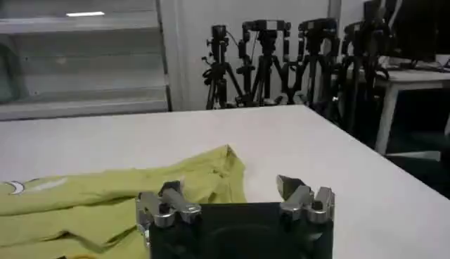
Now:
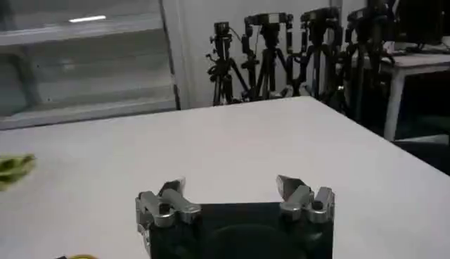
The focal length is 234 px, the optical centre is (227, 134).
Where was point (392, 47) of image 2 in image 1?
[387, 62]
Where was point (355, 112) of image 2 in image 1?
[348, 124]
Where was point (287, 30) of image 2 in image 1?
[284, 38]
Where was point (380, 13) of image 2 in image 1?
[377, 28]
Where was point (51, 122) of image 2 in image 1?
[36, 117]
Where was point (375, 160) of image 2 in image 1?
[369, 176]
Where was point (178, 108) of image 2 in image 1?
[170, 109]
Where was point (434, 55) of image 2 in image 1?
[428, 72]
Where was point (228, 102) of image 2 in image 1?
[221, 106]
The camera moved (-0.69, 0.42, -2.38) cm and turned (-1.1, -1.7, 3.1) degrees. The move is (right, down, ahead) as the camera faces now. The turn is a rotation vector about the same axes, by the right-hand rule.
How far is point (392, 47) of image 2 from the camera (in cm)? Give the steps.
Same point in image 1: (387, 62)
Lens distortion: small
Corrected for the turn = (387, 62) rotated by (1.1, 1.7, -3.1) degrees = (394, 46)
Shift in x = 394 - 392 = 2 px, too small to triangulate
Depth ≈ 150.8 cm
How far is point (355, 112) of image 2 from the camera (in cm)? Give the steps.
Same point in image 1: (348, 124)
Lens distortion: small
Corrected for the turn = (348, 124) rotated by (1.1, 1.7, -3.1) degrees = (356, 112)
Shift in x = 356 - 355 = 1 px, too small to triangulate
Depth ≈ 129.8 cm
